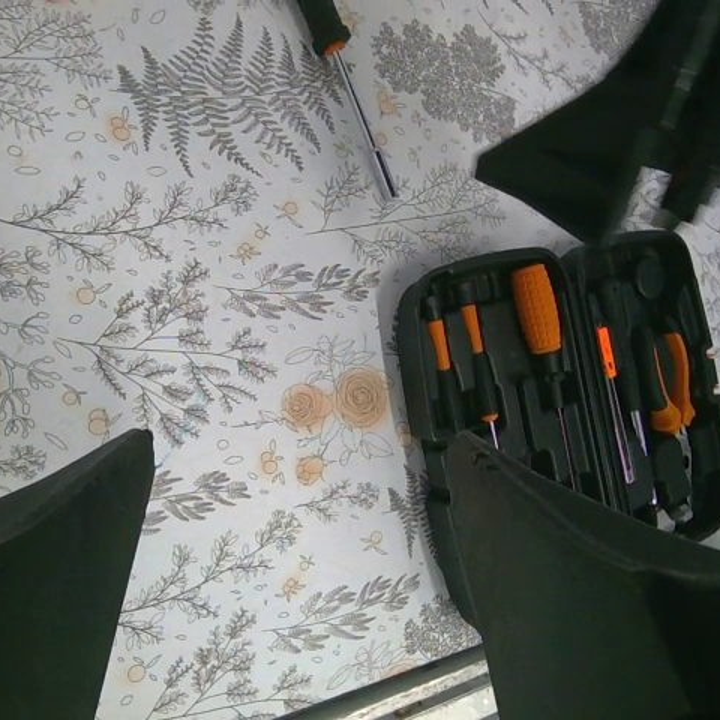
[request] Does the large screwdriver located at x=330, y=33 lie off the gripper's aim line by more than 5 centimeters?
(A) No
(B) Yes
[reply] A
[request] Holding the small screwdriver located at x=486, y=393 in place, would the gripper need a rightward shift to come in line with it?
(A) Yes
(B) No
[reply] A
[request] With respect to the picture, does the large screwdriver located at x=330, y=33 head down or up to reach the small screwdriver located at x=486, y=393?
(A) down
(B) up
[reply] A
